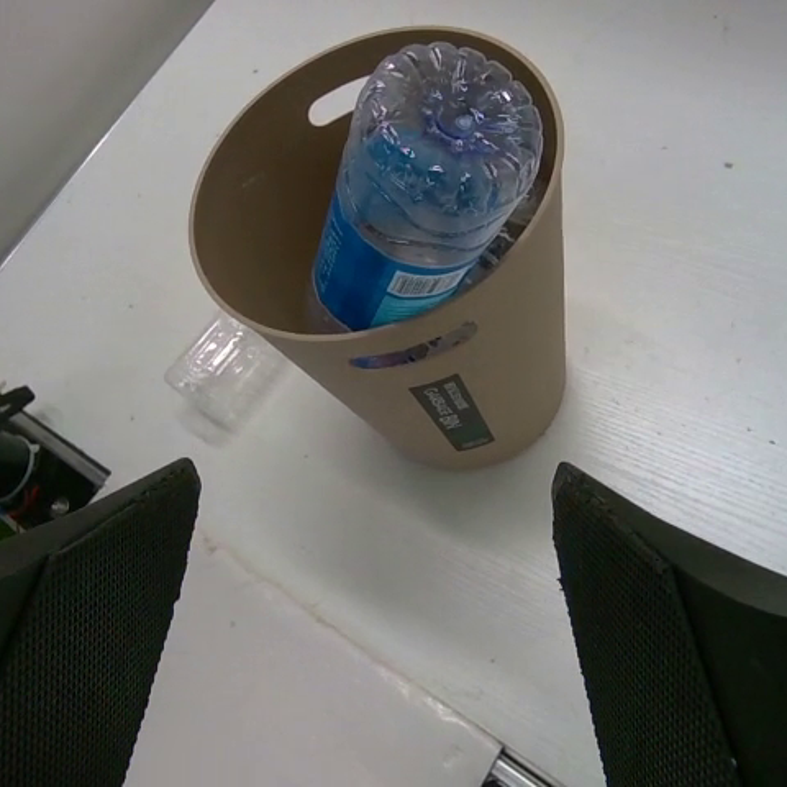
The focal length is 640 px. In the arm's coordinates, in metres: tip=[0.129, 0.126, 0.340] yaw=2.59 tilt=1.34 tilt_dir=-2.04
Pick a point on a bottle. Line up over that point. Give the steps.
Bottle: at (441, 154)
Spot straight below the gripper: (539, 625)
Offset right in the image ~ 0.015 m (measured in the arm's xy plane; from this camera angle, the point appears left of the landing spot)
Offset up in the image ~ 0.108 m
Image right, in the arm's axes = (cos(yaw), sin(yaw)) = (cos(2.59), sin(2.59)) = (-0.852, 0.524)
Image up, in the arm's axes = (-sin(yaw), cos(yaw)) = (-0.524, -0.852)
Move = offset right * image right + offset up * image up = 0.015 * (-0.852, 0.524) + 0.108 * (-0.524, -0.852) = (-0.069, -0.084) m
Target = tip + move = (0.129, 0.126) + (-0.069, -0.084) = (0.060, 0.042) m
Length of the move = sqrt((-0.069)**2 + (-0.084)**2) = 0.109 m
Lined up before moving (within 0.02 m)? 0.109 >= 0.02, so no
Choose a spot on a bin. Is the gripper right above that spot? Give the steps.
Bin: at (471, 405)
Spot straight below the gripper: (539, 625)
Offset right in the image ~ -0.016 m
Offset up in the image ~ 0.109 m
Image right, in the arm's axes = (cos(yaw), sin(yaw)) = (cos(2.59), sin(2.59)) = (-0.852, 0.524)
Image up, in the arm's axes = (-sin(yaw), cos(yaw)) = (-0.524, -0.852)
Move = offset right * image right + offset up * image up = -0.016 * (-0.852, 0.524) + 0.109 * (-0.524, -0.852) = (-0.043, -0.101) m
Target = tip + move = (0.129, 0.126) + (-0.043, -0.101) = (0.086, 0.025) m
Length of the move = sqrt((-0.043)**2 + (-0.101)**2) = 0.110 m
Lined up (within 0.02 m)? 0.110 >= 0.02, so no
